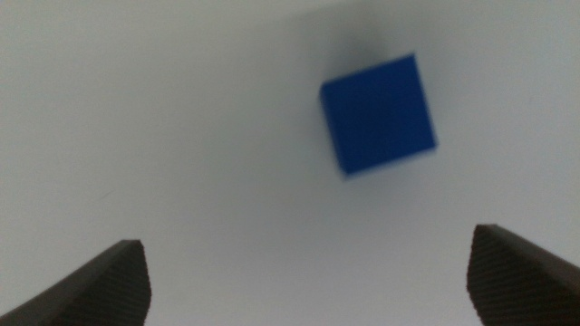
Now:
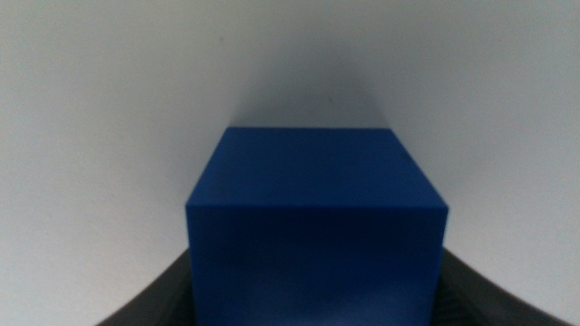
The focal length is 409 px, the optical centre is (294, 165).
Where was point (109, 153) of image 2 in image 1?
[249, 143]
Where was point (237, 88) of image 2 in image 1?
[307, 95]
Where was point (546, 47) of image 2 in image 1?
[445, 44]
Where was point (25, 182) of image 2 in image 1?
[208, 169]
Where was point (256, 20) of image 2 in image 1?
[311, 63]
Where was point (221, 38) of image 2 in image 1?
[296, 74]
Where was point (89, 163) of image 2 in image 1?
[240, 151]
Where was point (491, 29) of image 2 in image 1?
[416, 43]
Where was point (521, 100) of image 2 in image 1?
[443, 70]
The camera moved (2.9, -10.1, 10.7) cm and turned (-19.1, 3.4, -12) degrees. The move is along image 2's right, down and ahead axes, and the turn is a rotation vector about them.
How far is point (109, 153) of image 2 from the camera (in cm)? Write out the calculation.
Same point in image 1: (249, 143)
Lens distortion: small
With the camera's turn undone = (249, 143) rotated by (19.1, -3.4, 12) degrees = (241, -14)
Parallax in y = -14 - 153 = -167 px
Pixels from centre = -14 - 165 = -179 px
Depth = (focal length * move down - pixels from centre * move ahead) / parallax = (409 * (-10.1) - (-179) * 10.7) / (-167) = (-4130.9 - (-1915.3)) / (-167) = -2215.6 / (-167) = 13.3 cm
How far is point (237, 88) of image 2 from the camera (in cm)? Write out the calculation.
Same point in image 1: (307, 95)
Lens distortion: small
With the camera's turn undone = (307, 95) rotated by (19.1, -3.4, 12) degrees = (314, -56)
Parallax in y = -56 - 88 = -144 px
Pixels from centre = -56 - 165 = -221 px
Depth = (focal length * move down - pixels from centre * move ahead) / parallax = (409 * (-10.1) - (-221) * 10.7) / (-144) = (-4130.9 - (-2364.7)) / (-144) = -1766.2 / (-144) = 12.3 cm
